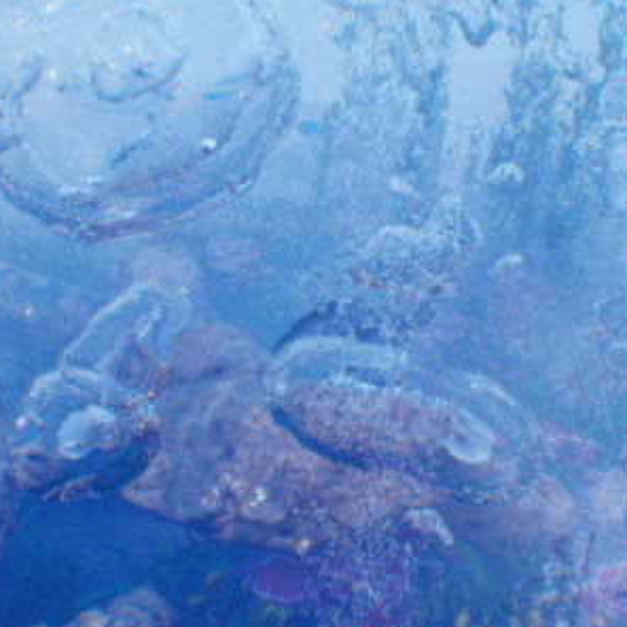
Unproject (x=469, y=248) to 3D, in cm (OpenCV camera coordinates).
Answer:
(444, -186, 1860)

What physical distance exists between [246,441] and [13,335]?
6936 millimetres

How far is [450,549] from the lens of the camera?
846 centimetres

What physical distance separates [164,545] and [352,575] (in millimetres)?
2740

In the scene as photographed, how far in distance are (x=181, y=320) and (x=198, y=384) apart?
3.96 ft

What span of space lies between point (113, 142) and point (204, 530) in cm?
2219

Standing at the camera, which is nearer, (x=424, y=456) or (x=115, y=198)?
(x=424, y=456)

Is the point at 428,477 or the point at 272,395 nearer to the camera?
the point at 428,477

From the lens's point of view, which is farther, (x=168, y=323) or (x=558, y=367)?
(x=558, y=367)

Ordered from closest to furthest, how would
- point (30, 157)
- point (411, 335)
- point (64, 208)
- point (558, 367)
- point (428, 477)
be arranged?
point (428, 477), point (411, 335), point (558, 367), point (64, 208), point (30, 157)

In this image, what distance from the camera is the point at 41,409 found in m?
9.75

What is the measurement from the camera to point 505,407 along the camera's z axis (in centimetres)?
1260

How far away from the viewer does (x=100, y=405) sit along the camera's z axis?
917cm

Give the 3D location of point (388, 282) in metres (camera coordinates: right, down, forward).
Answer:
(1.81, -0.76, 15.61)

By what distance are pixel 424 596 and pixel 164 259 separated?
378 inches

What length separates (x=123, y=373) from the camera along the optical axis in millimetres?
9333

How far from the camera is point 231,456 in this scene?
26.6ft

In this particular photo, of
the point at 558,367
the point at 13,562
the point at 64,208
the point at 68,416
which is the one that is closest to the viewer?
the point at 13,562

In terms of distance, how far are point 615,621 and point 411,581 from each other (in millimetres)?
2518

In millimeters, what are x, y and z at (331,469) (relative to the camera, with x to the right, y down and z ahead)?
(246, 1698, 7764)

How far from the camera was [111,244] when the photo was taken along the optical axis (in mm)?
18643

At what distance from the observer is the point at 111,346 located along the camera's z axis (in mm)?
9571

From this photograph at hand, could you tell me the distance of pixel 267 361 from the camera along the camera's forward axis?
9141 millimetres
